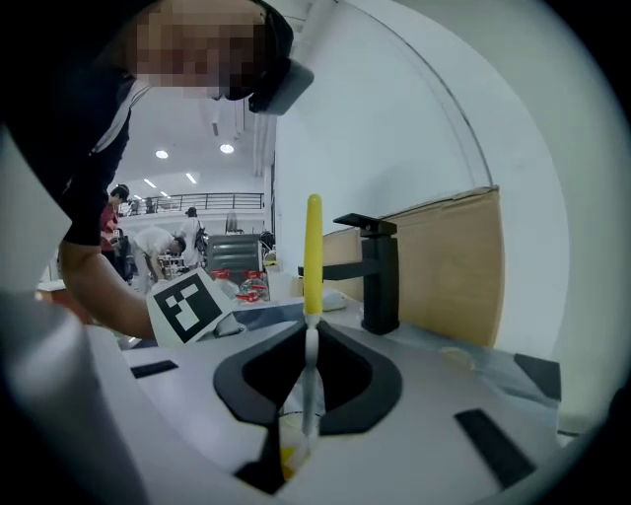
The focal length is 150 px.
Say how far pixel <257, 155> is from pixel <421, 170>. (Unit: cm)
Approx. 704 cm
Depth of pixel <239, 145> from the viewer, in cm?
Approx. 506 cm
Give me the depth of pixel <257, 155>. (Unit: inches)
Approx. 217 in
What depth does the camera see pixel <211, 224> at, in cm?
Approx. 598 cm
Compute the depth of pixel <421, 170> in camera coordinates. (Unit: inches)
Approx. 10 in
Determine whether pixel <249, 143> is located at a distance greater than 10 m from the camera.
No
